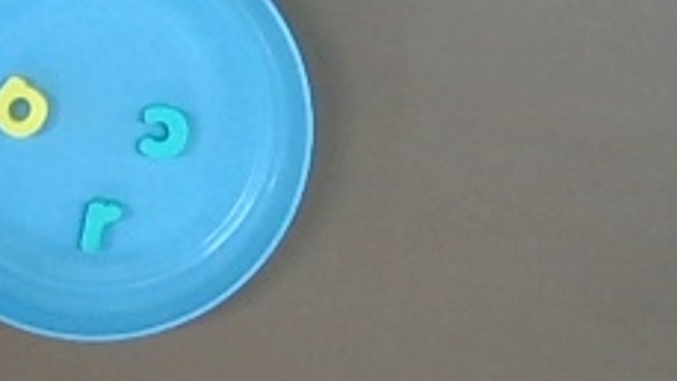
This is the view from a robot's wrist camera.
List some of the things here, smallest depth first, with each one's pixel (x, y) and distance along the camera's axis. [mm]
teal letter: [169, 137], 530 mm
teal letter: [101, 214], 537 mm

